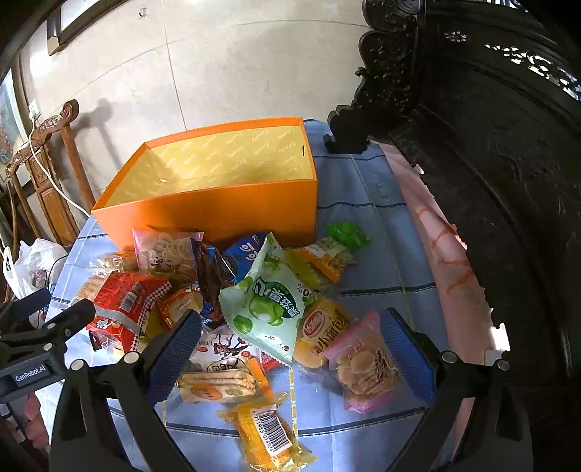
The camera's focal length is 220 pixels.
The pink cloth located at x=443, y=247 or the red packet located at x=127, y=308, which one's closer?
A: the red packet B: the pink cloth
A
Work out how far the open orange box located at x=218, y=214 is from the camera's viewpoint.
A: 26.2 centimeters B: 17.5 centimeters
A
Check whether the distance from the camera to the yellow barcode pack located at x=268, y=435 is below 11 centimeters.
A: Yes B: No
B
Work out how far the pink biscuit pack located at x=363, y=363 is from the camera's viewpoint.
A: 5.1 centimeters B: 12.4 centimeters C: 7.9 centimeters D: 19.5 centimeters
D
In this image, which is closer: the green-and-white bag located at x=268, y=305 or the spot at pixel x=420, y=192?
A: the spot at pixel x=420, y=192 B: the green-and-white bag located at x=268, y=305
B
